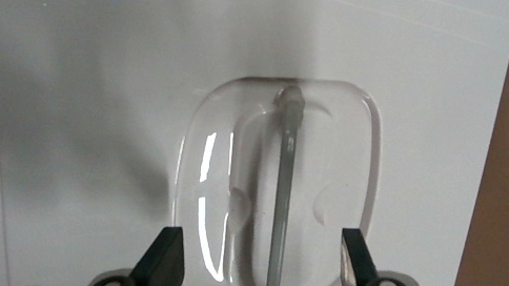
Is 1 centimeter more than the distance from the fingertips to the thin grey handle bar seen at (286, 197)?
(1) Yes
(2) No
(2)
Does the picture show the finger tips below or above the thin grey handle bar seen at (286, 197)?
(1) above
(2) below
(2)
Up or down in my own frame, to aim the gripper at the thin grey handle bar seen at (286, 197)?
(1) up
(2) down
(1)
